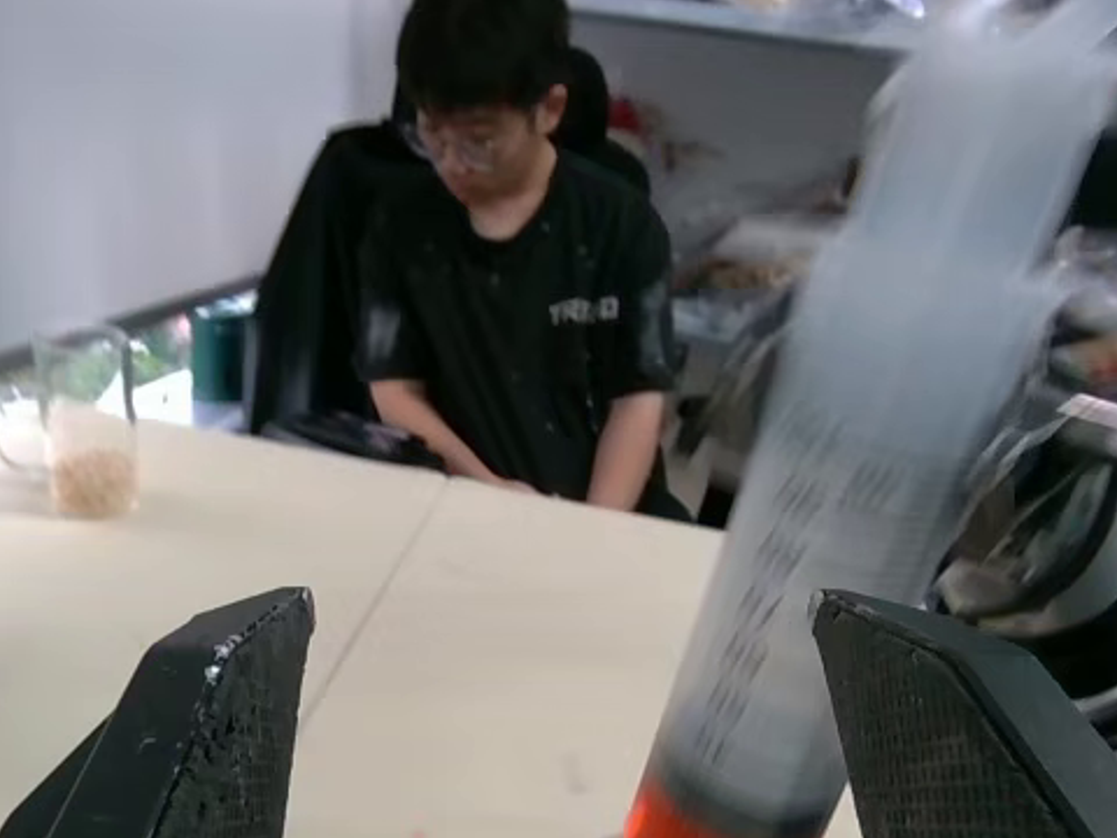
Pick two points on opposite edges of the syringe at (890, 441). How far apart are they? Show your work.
Real size ≈ 4.2 cm
Opposite edges: (768, 393), (969, 473)
Size in pixels = √((969 − 768)² + (473 − 393)²) = 216 px
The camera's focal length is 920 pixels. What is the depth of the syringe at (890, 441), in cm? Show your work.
Distance from the camera = focal length × real size ÷ size in pixels = 920 × 4.2 ÷ 216 = 17.9 cm
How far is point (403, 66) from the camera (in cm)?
91.9
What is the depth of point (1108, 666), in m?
0.314
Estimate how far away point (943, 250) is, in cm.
17.0
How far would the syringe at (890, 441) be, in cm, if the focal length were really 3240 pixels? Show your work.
Distance from the camera = focal length × real size ÷ size in pixels = 3240 × 4.2 ÷ 216 = 63.0 cm
